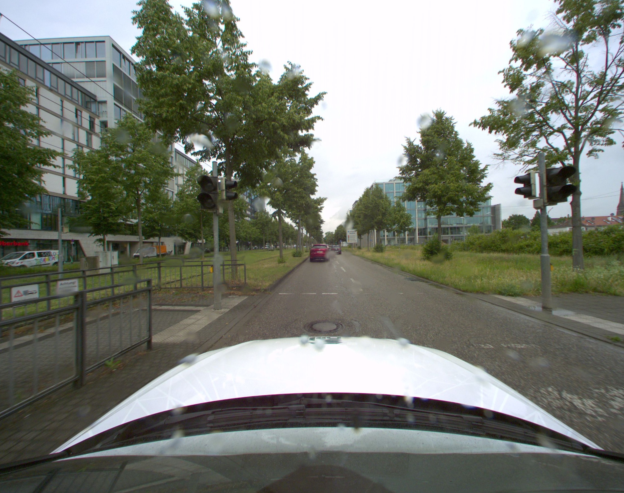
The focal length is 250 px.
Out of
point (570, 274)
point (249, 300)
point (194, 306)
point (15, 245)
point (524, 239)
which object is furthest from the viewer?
point (15, 245)

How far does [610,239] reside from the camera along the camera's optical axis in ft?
49.3

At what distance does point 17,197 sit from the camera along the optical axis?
37.5 feet

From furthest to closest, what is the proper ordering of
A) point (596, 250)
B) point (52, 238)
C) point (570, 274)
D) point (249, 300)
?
point (52, 238) → point (596, 250) → point (570, 274) → point (249, 300)

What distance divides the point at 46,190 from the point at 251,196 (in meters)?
9.56

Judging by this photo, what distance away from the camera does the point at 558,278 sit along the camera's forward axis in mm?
7744

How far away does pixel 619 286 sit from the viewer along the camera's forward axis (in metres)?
6.65

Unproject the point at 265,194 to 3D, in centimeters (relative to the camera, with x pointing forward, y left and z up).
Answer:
(1579, 296, 329)

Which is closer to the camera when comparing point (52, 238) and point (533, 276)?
point (533, 276)

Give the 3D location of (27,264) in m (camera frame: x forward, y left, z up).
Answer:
(23.81, 26.81, -1.65)

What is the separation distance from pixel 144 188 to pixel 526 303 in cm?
2160

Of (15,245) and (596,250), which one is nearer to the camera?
(596,250)

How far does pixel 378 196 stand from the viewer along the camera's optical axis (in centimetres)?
3751

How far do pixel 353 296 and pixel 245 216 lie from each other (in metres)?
35.3

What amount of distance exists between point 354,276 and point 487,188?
12.6 metres

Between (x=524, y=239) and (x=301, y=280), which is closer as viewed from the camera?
(x=301, y=280)

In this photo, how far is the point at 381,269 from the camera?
14.9 metres

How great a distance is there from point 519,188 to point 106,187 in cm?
2134

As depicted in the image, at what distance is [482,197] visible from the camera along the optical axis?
17.0 meters

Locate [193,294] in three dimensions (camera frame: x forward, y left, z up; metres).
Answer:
(7.44, 3.53, -1.40)

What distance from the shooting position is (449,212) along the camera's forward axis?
1535 centimetres

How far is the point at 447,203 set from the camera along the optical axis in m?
17.8

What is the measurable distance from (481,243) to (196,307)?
3127cm
